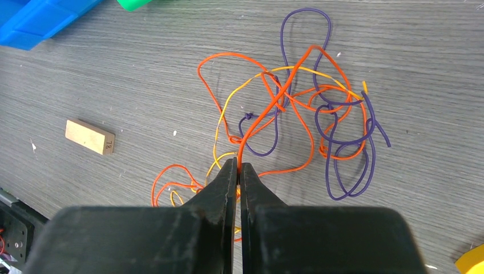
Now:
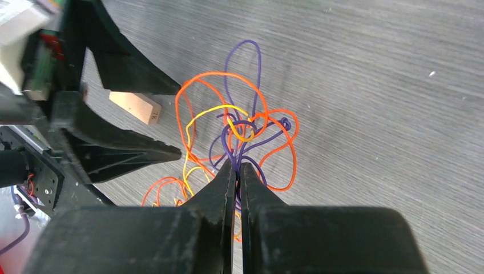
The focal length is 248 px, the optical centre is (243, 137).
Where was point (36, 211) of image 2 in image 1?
[10, 269]
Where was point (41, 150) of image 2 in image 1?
[10, 203]
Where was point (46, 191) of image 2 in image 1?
[16, 244]
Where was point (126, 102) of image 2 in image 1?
[81, 137]
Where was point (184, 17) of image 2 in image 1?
[122, 49]
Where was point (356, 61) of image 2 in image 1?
[274, 57]
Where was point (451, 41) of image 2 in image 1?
[347, 23]
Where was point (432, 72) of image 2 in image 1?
[339, 53]
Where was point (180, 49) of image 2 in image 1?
[123, 78]
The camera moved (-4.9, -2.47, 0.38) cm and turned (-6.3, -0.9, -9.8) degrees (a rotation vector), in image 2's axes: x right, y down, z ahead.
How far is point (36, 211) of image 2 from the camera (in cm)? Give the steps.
In image 1: (10, 269)
Lens distortion: small
Without the rotation = (10, 269) rotated by (6.3, 0.9, 9.8) degrees = (11, 196)
Parallax in x = 11 − 36 = -25 px
Pixels from centre = 11 − 243 = -232 px
Depth = (focal length × move right − pixels from centre × move ahead) / parallax = (248 × (-4.9) − (-232) × 0.38) / (-25) = (-1215.2 − (-88.16)) / (-25) = -1127.04 / (-25) = 45.1 cm
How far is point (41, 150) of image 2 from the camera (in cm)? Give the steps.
In image 1: (10, 203)
Lens distortion: small
Without the rotation = (10, 203) rotated by (6.3, 0.9, 9.8) degrees = (15, 135)
Parallax in x = 15 − 41 = -26 px
Pixels from centre = 15 − 243 = -228 px
Depth = (focal length × move right − pixels from centre × move ahead) / parallax = (248 × (-4.9) − (-228) × 0.38) / (-26) = (-1215.2 − (-86.64)) / (-26) = -1128.56 / (-26) = 43.4 cm
